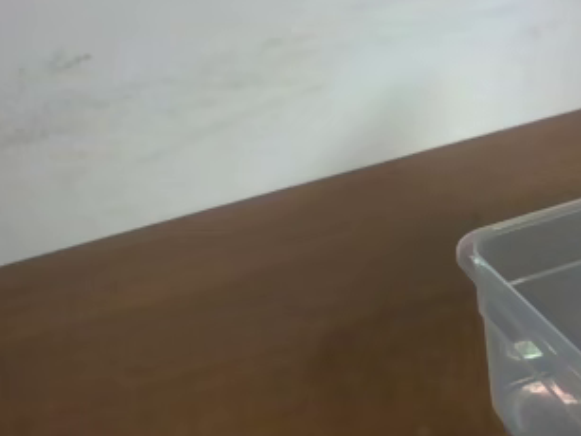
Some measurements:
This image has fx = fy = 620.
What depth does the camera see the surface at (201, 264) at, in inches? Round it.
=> About 21 in from the camera.
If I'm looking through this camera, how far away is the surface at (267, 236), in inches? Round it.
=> I'd estimate 22 in.
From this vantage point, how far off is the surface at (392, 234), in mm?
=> The camera is 512 mm from the surface at (392, 234).
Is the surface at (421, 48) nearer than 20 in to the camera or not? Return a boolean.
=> False
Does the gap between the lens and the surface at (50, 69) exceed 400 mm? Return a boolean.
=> True
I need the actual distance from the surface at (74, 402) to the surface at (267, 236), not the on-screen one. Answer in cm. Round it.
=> They're about 22 cm apart.
